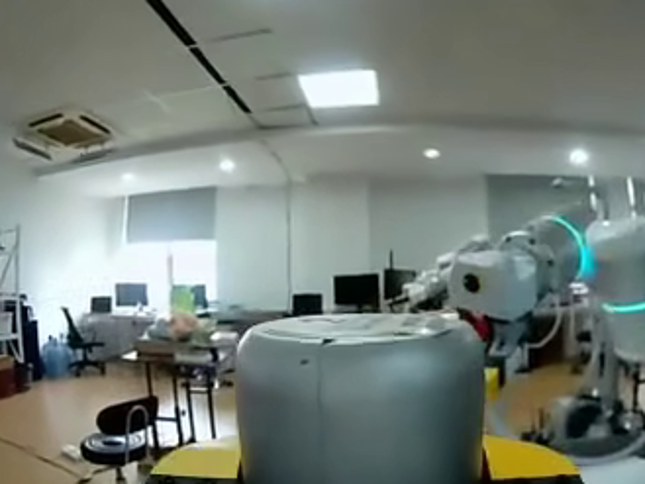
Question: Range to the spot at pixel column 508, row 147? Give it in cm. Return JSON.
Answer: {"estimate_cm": 416.4}

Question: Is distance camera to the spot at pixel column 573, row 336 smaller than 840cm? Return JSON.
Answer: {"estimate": true}

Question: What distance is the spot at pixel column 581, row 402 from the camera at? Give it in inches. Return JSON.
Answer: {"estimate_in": 74.2}

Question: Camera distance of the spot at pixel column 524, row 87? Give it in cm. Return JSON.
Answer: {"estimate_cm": 294.3}

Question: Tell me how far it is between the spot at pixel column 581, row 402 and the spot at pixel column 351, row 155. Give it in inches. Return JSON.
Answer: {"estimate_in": 135.6}

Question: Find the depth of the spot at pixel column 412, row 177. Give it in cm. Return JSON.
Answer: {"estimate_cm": 482.8}

